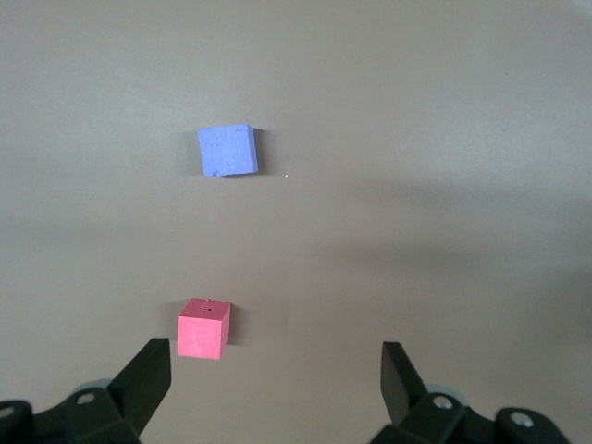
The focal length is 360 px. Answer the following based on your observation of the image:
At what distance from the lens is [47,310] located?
0.545m

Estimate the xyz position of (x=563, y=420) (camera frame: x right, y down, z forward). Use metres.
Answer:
(0.425, 0.312, 0.572)

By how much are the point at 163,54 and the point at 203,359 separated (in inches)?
17.56

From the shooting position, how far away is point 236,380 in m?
0.565

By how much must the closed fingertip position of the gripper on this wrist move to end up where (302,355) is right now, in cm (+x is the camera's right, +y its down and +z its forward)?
(1.5, 13.9, 39.1)

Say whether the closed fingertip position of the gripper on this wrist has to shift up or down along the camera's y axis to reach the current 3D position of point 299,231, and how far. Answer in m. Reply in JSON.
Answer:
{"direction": "up", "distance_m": 0.054}

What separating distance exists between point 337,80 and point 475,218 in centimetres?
27.5

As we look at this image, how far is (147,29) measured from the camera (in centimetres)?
46.6

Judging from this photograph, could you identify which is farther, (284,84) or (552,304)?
(552,304)

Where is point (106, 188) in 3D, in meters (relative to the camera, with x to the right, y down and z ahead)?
(-0.273, -0.054, 0.507)

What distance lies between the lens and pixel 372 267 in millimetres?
527

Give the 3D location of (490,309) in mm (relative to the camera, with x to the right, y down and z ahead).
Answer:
(290, 126, 538)

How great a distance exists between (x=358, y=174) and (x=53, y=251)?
1.511 ft

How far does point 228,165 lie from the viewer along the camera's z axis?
0.442 meters

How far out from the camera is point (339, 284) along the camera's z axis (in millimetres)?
532

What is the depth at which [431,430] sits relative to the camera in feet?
0.301

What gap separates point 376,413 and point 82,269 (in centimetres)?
50.8

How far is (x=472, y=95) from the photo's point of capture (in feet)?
1.572

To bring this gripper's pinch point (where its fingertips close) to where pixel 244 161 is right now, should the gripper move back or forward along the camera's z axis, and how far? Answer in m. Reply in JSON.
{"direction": "forward", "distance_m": 0.277}

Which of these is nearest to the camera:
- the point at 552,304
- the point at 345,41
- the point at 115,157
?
the point at 345,41

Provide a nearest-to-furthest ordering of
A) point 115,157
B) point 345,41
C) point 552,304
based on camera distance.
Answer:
point 345,41 < point 115,157 < point 552,304

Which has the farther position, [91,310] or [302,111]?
[91,310]

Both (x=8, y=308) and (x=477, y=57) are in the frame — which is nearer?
(x=477, y=57)

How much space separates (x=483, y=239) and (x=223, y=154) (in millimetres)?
383

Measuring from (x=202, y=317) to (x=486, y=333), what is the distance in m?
0.424

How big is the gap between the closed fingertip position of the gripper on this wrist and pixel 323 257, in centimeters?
36.4

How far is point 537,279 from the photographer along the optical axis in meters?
0.528
